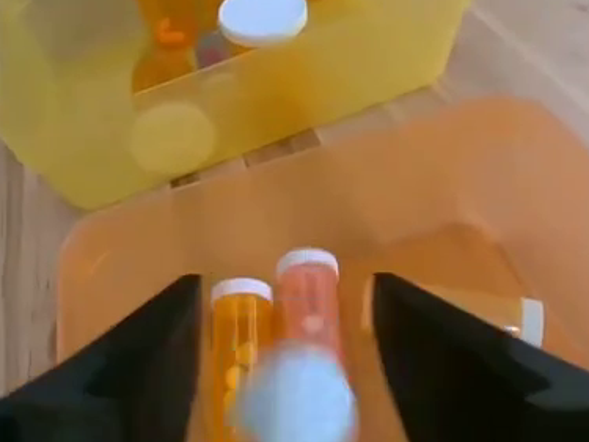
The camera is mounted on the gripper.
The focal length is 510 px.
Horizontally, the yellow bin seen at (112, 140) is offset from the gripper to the left.
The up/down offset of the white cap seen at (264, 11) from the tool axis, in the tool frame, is 5.7 centimeters up.
